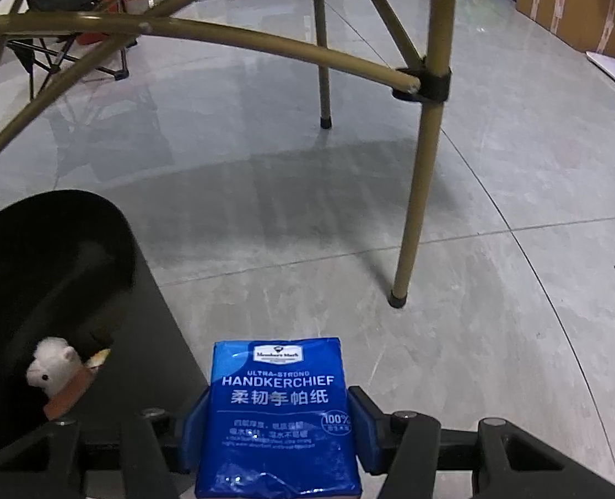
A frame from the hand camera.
the spot at pixel 187,77 vs the spot at pixel 24,272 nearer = The spot at pixel 24,272
the spot at pixel 321,247 observed depth = 60.2 centimetres
the spot at pixel 321,247–the spot at pixel 231,198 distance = 18.6 centimetres
